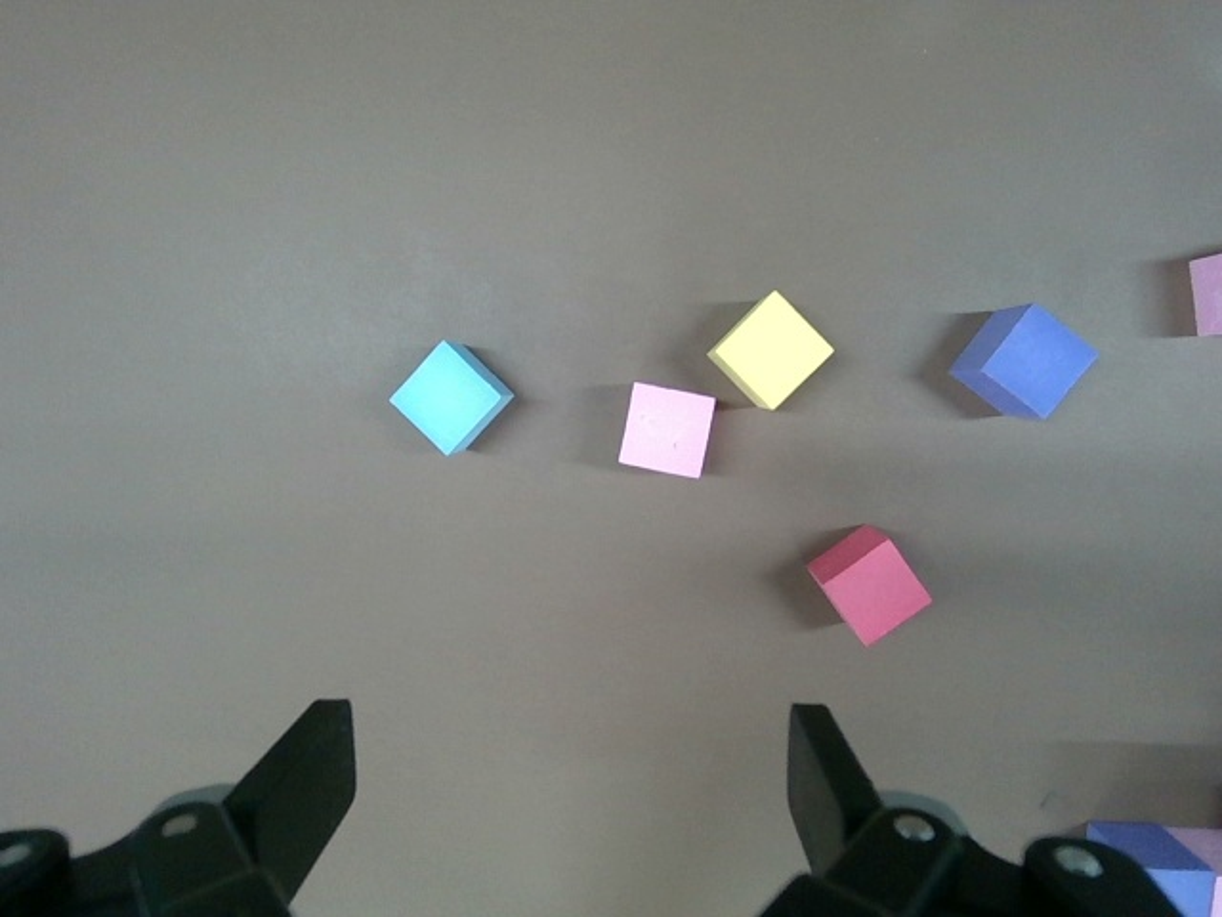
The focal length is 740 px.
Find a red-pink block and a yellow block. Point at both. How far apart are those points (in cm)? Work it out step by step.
Red-pink block: at (867, 581), depth ≈ 54.7 cm
Yellow block: at (770, 352), depth ≈ 52.6 cm
Difference across the image ≈ 18.3 cm
Depth difference = 54.7 − 52.6 = 2.1 cm
Straight-line distance = √(difference across the image² + depth difference²) = √(18.3² + 2.1²) = 18.4 cm
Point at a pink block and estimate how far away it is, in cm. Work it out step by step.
Position in the image: (669, 425)
Edge pixels: (658, 471), (675, 390)
Apparent size = √((675 − 658)² + (471 − 390)²) = 83 px
Actual size ≈ 5.9 cm
Distance = focal length × actual size / apparent size = 740 × 5.9 / 83 = 52.6 cm
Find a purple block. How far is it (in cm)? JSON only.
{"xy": [1177, 870], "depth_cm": 56.6}
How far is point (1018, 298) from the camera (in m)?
0.579
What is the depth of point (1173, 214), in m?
0.568
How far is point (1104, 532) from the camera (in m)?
0.597
